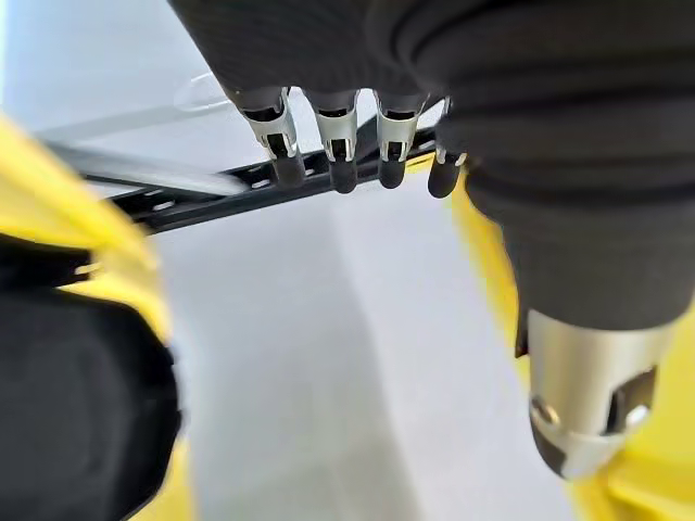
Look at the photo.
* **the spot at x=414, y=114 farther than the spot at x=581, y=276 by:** 10.5 centimeters
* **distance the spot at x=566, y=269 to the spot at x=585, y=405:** 3.6 centimeters
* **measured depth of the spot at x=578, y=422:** 8.1 centimeters
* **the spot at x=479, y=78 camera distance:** 5.6 centimeters
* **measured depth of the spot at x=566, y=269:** 6.4 centimeters
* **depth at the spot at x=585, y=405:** 7.8 centimeters
